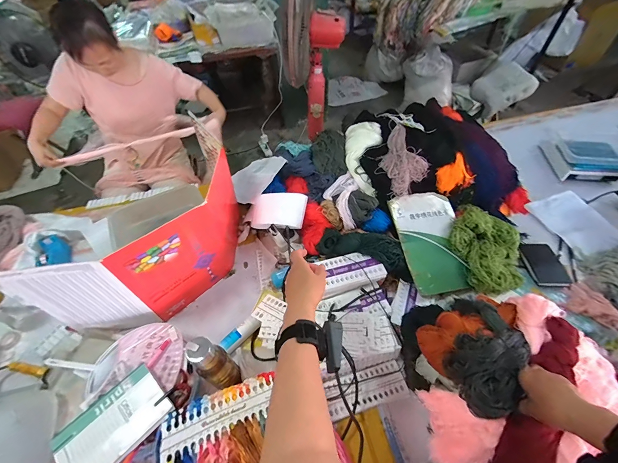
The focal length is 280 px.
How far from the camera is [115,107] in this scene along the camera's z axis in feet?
3.888

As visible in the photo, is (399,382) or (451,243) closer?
(399,382)

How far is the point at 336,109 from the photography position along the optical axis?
8.583ft

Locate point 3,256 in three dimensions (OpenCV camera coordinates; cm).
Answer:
(-101.6, 8.3, 94.5)

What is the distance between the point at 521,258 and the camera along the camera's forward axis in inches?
35.09

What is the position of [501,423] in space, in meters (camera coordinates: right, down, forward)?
(0.338, 0.337, 0.499)

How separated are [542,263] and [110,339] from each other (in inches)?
49.62

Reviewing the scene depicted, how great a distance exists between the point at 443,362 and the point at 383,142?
0.693m

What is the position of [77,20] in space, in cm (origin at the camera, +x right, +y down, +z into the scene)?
(-72.2, -65.8, 88.4)

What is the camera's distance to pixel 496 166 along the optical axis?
1.007 meters

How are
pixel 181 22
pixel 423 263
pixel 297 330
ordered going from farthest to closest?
pixel 181 22
pixel 423 263
pixel 297 330

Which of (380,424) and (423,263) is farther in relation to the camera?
(423,263)

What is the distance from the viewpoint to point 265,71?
2.283m

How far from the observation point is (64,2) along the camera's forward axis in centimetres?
87.1

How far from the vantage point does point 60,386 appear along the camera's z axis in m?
0.673

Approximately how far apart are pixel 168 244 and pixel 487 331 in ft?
2.310

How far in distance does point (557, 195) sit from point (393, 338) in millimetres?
938

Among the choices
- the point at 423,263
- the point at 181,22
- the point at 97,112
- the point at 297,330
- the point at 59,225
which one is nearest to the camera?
the point at 297,330

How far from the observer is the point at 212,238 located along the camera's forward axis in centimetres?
75.9

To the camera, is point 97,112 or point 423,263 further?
point 97,112

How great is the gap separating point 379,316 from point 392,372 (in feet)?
0.436

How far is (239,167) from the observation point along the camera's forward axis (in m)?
2.347

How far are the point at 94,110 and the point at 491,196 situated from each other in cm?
158.4
